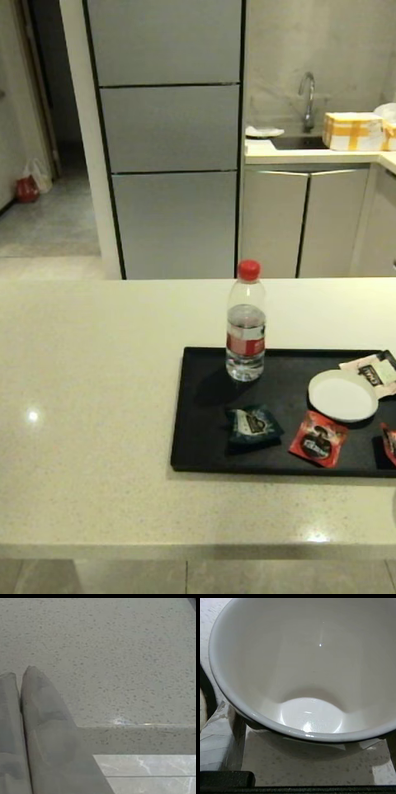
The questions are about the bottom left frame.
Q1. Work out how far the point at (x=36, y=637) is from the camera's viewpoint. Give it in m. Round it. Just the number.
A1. 0.48

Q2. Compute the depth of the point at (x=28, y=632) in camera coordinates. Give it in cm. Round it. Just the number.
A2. 49

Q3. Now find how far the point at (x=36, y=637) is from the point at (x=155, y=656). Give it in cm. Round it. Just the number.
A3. 13

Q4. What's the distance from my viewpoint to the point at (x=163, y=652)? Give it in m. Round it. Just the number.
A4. 0.50

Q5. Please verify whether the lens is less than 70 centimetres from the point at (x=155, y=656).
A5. yep

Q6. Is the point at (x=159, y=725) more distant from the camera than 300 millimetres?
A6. yep

